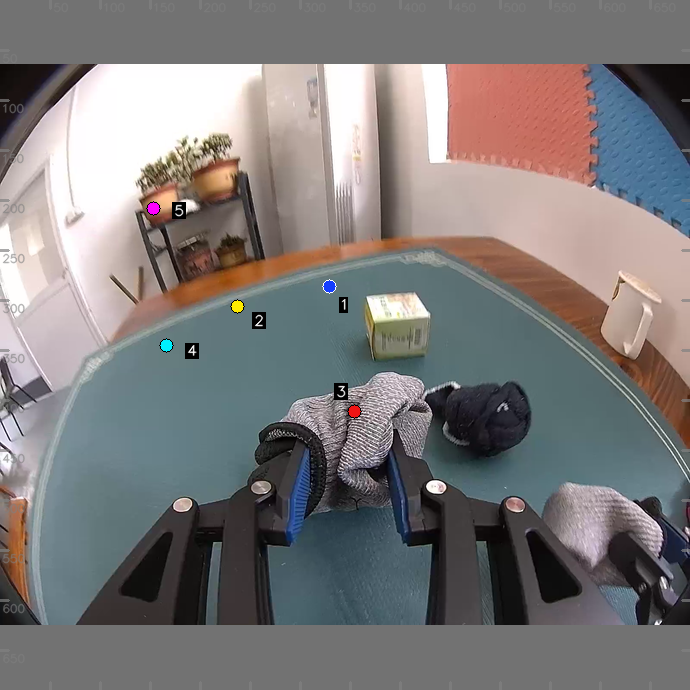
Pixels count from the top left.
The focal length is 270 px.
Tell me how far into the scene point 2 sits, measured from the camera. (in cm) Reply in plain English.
37.0 centimetres, roughly.
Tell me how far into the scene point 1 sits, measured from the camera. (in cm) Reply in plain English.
38.6 centimetres from the camera.
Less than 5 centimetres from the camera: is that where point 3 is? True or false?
False.
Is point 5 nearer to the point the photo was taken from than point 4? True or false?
False.
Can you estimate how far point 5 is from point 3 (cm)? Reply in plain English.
145.7 centimetres or so.
